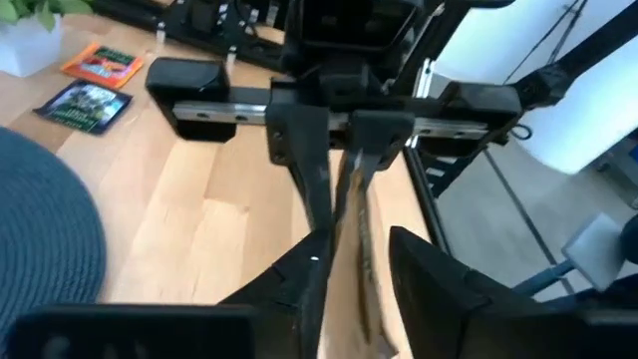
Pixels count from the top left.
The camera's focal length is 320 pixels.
Q1. I'm trying to tell which is farther from the camera, the surface at [165, 254] or the surface at [522, 43].
A1. the surface at [522, 43]

Q2. Which one is more distant from the lens: the surface at [155, 110] or the surface at [616, 177]?
A2. the surface at [616, 177]

Q3. camera to the surface at [74, 266] distance pls
Measure in cm.
A3. 24 cm

Q4. What's the 3D distance the surface at [616, 177] to the surface at [323, 133] in cm?
A4. 399 cm

Q5. how far the surface at [532, 157] from the surface at [74, 266]
Measure in cm.
A5. 338 cm

Q6. Is the surface at [323, 133] more than 20 cm from where the picture was taken? Answer yes or no.
A6. no

Q7. How much distance separates the camera from the surface at [532, 157] in cm?
A7. 288 cm

Q8. What's the 3D distance the surface at [165, 254] to the surface at [522, 43] in cm?
A8. 317 cm

